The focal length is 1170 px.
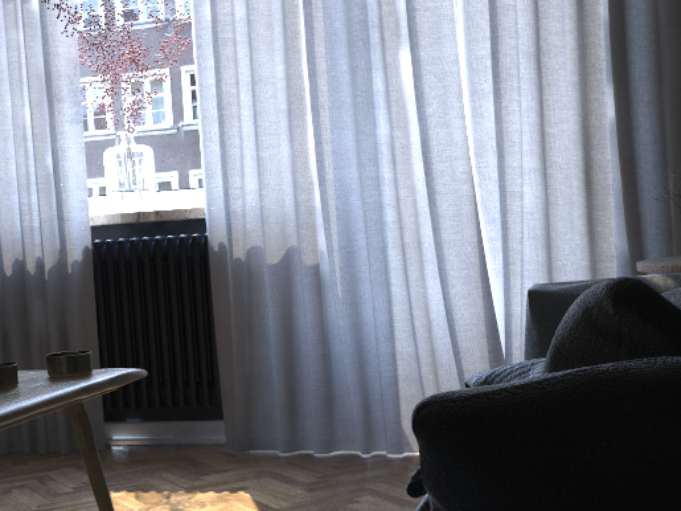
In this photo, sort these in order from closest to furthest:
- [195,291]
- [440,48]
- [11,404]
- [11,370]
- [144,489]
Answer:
[11,404] < [11,370] < [144,489] < [440,48] < [195,291]

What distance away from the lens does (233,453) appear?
3.92 metres

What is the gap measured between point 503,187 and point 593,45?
490mm

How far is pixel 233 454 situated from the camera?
390 cm

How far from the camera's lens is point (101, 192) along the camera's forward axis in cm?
445

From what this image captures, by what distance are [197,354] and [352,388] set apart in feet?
1.98

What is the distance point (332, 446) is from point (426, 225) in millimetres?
782

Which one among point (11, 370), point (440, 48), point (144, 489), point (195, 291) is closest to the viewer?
point (11, 370)

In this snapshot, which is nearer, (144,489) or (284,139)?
(144,489)

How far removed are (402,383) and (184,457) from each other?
0.79 metres

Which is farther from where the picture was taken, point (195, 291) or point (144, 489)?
point (195, 291)

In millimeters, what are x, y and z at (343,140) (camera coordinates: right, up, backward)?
(7, 365, -3781)

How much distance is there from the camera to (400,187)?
368cm

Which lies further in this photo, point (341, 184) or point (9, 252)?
point (9, 252)

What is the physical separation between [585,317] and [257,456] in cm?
310

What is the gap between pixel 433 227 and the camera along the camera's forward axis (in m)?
3.66

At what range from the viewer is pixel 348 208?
378 cm

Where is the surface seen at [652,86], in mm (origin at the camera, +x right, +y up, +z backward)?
(927, 500, -3558)

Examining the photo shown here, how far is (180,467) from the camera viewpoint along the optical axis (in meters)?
3.73

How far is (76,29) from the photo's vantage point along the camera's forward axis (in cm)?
391

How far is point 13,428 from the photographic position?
4.16 meters

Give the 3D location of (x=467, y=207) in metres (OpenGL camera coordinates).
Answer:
(0.39, 0.15, -3.68)

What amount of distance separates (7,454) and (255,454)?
95 cm
